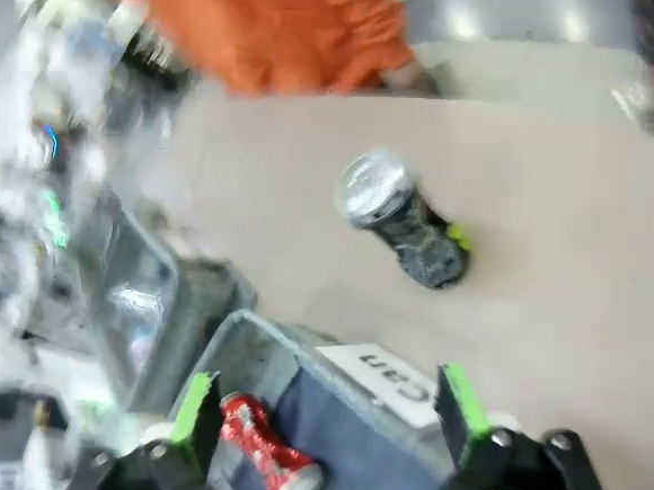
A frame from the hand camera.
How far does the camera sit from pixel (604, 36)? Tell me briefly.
118.8 cm or so.

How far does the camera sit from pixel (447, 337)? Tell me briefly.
32.3 cm or so.

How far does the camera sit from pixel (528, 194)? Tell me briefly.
32.6 cm or so.

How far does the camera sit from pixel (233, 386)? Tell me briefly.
40.1 cm or so.

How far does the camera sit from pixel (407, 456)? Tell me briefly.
28.7 cm or so.

